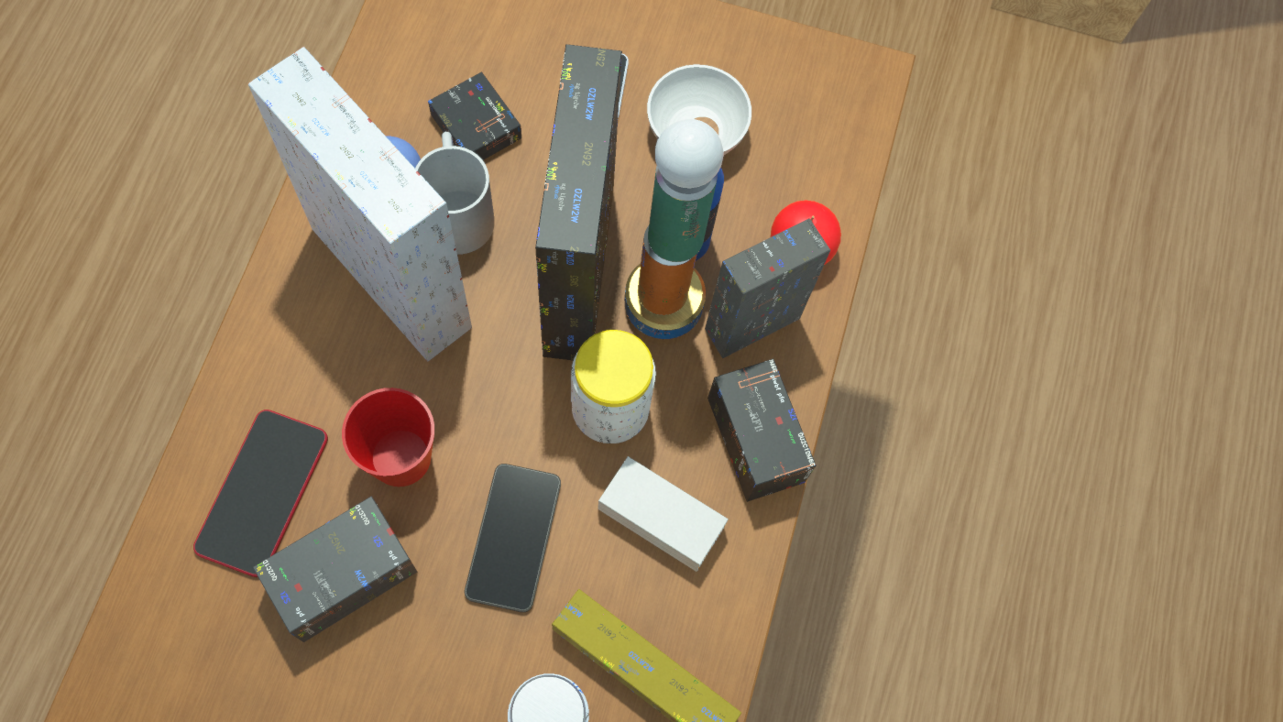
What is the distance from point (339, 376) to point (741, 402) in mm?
419

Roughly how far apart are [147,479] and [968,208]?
60.76 inches

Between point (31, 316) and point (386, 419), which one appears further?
point (31, 316)

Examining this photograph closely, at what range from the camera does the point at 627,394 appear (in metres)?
1.193

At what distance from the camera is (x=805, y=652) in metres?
2.090

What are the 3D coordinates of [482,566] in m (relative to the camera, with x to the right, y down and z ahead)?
(-0.157, 0.203, 1.254)

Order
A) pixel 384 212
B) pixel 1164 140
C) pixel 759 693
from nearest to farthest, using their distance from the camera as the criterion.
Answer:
pixel 384 212 < pixel 759 693 < pixel 1164 140

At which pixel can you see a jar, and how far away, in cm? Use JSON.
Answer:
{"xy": [612, 386], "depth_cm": 119.5}

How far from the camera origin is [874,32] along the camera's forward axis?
2510 millimetres

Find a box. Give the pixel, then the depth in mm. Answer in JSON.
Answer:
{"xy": [765, 287], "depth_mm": 1202}

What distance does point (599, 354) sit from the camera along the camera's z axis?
120.6cm

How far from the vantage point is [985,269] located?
7.693 ft

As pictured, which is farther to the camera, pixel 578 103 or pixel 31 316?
pixel 31 316

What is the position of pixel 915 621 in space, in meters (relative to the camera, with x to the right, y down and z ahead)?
(0.455, 0.434, 2.117)

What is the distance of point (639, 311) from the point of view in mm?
1326

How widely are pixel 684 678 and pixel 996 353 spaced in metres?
1.285

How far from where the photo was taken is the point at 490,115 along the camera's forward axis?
140.2 centimetres

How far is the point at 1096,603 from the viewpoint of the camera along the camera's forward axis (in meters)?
2.142

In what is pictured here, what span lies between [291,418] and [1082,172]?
5.571ft
